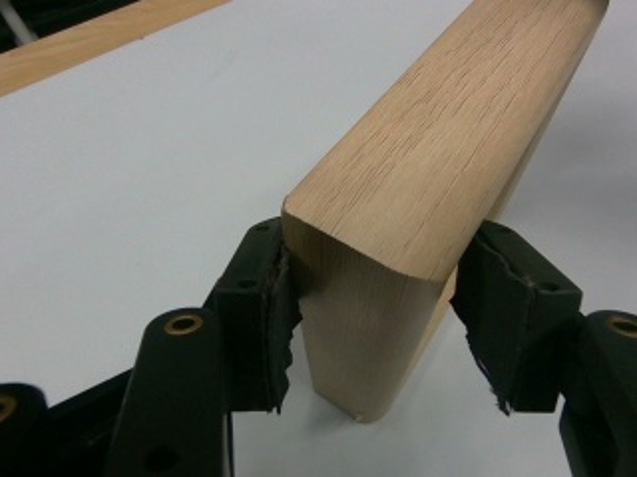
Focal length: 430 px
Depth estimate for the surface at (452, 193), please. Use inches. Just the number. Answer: 3
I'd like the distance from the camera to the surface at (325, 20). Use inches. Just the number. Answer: 13
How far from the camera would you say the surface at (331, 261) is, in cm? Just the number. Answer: 8
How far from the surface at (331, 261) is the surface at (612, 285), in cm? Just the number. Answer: 17
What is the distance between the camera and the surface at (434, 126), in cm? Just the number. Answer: 9
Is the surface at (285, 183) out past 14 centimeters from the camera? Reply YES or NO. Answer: YES
